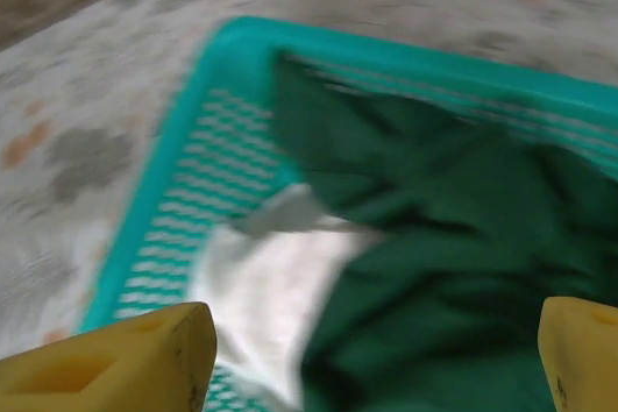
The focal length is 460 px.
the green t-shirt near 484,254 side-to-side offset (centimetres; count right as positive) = +5.5
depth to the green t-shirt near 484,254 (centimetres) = 21.9
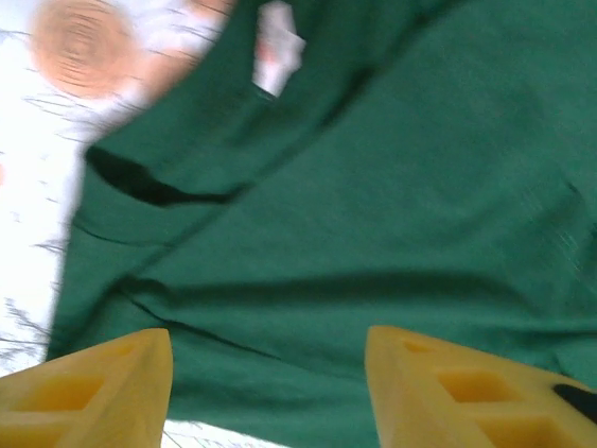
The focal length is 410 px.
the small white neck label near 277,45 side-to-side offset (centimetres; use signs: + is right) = +0.4
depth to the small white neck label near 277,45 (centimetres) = 16.8
